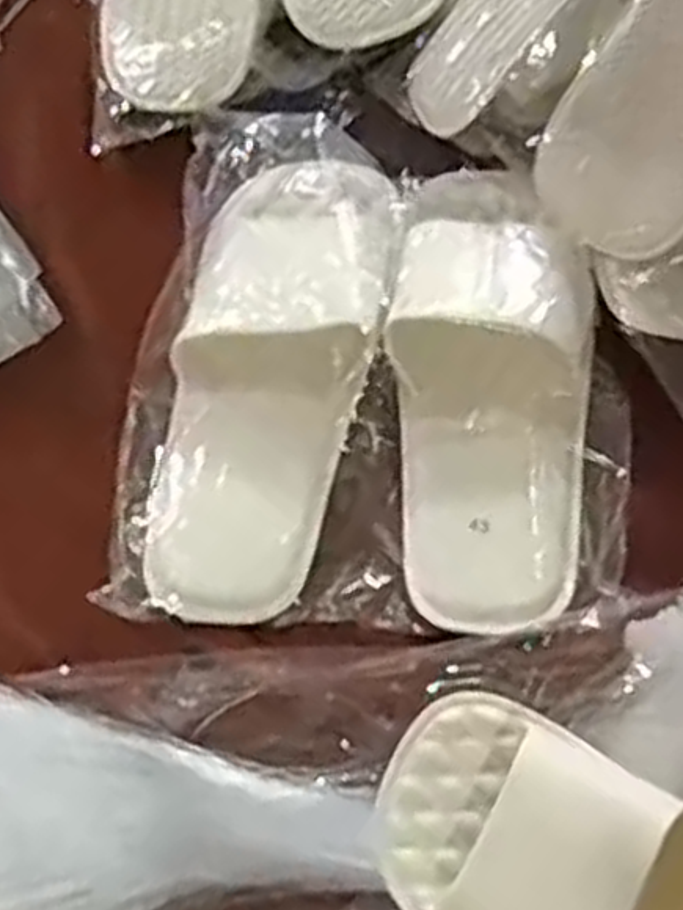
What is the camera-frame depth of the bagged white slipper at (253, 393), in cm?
63.0
